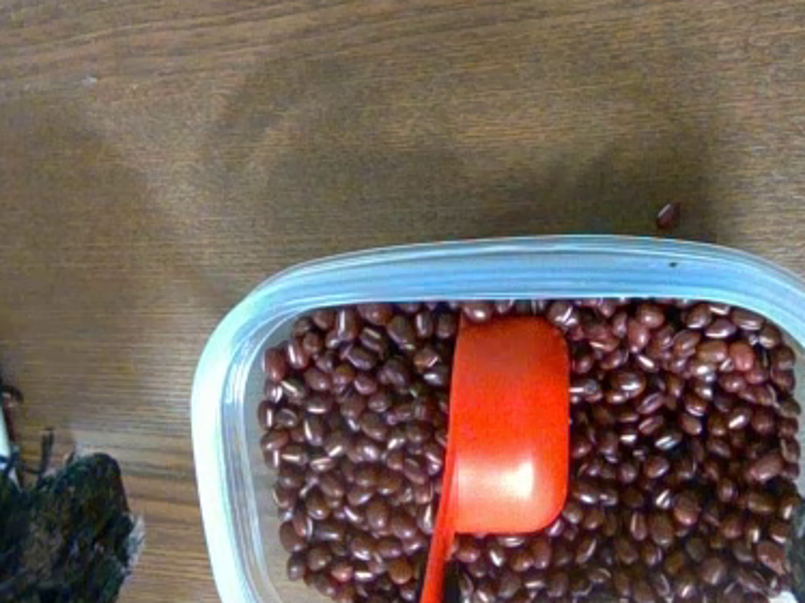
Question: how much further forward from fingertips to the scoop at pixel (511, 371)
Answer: 0.06 m

